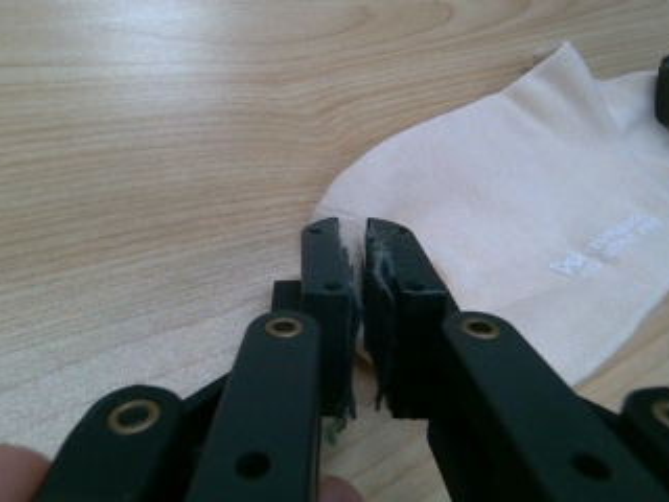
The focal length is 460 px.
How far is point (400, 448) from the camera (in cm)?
10.0
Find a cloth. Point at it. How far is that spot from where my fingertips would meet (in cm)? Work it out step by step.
Where the fingertips would meet: at (346, 281), depth: about 11.4 cm
Cloth: at (563, 201), depth: about 14.0 cm
Ahead = object depth - fingertip depth = 14.0 - 11.4 = 2.6 cm
Right of the fingertips: about 7.0 cm
Down from the fingertips: about -2.3 cm
Total distance = sqrt(ahead^2 + right^2 + down^2) = sqrt(2.6^2 + 7.0^2 + (-2.3)^2) = 7.8 cm
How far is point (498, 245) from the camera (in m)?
0.121
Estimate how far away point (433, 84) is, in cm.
16.5
